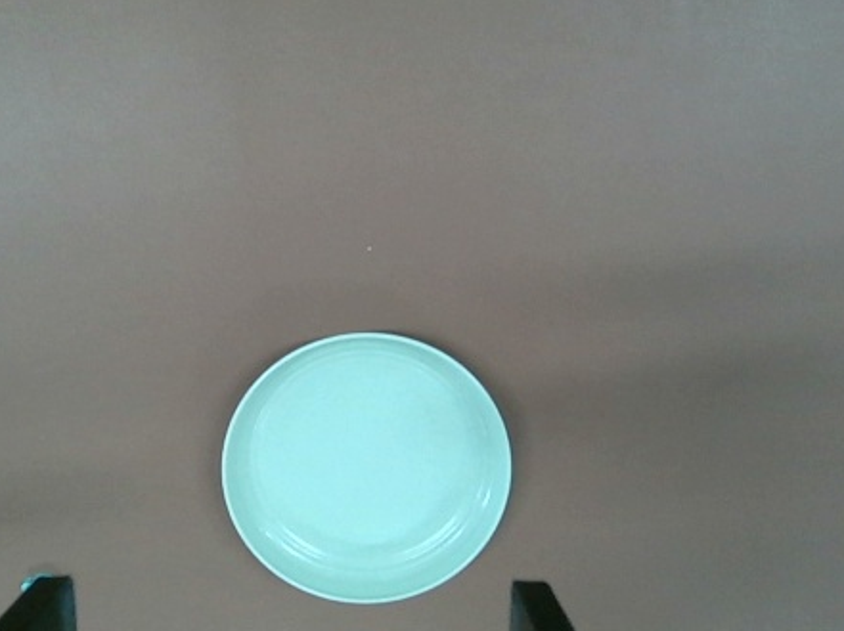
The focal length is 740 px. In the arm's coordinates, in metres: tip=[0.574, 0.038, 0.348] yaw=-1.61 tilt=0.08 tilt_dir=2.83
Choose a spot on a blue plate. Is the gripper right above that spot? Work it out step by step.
Blue plate: pixel (368, 448)
Where the gripper would land: (338, 318)
Gap right in the picture ≈ 0.020 m
Gap up in the picture ≈ -0.093 m
Picture right, in the arm's axes = (cos(yaw), sin(yaw)) = (cos(-1.61), sin(-1.61)) = (-0.039, -0.999)
Picture up, in the arm's axes = (-sin(yaw), cos(yaw)) = (0.999, -0.039)
Move = gap right · picture right + gap up · picture up = 0.020 · (-0.039, -0.999) + (-0.093) · (0.999, -0.039) = (-0.094, -0.016) m
New position = tip + move = (0.574, 0.038) + (-0.094, -0.016) = (0.480, 0.022) m
Length of the move = √((-0.094)² + (-0.016)²) = 0.095 m
Lined up (within 0.02 m)? 0.095 ≥ 0.02, so no
